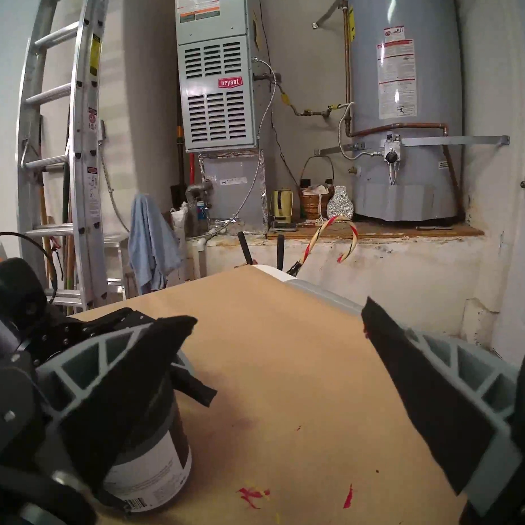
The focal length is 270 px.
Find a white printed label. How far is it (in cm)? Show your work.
Position in the image: (238, 179)
Edge pixels: (219, 182), (247, 180)
Size in the image = √((247 - 219)² + (182 - 180)²) = 28 px
Actual size ≈ 15.6 cm
Depth = focal length × actual size / size in the image = 270 × 15.6 / 28 = 150.4 cm
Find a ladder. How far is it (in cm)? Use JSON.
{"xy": [87, 31], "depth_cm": 96.1}
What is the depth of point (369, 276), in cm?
137.4
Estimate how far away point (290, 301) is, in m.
0.391
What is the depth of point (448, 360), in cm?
7.1
